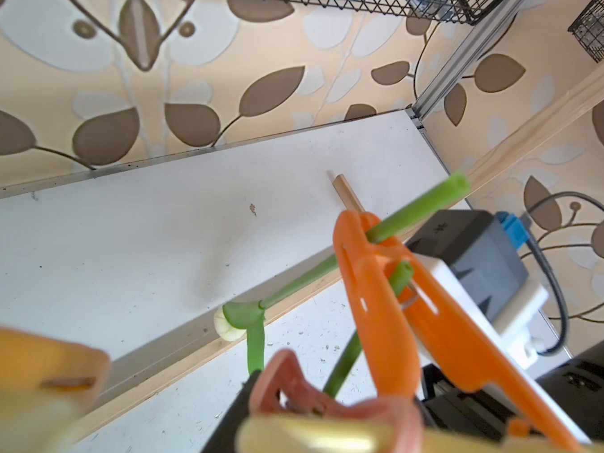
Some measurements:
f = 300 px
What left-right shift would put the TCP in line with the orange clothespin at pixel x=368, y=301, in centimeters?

Right: 1.1 centimeters

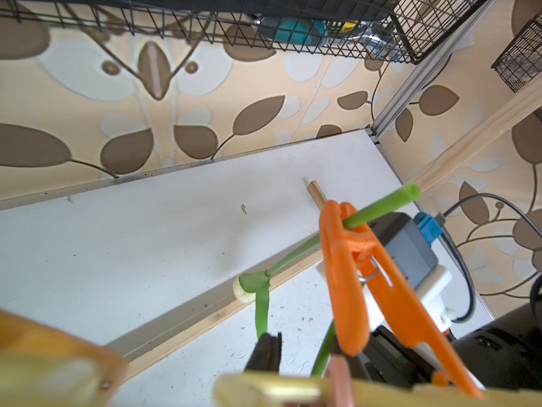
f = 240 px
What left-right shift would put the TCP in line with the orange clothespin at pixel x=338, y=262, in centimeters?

Right: 1.2 centimeters

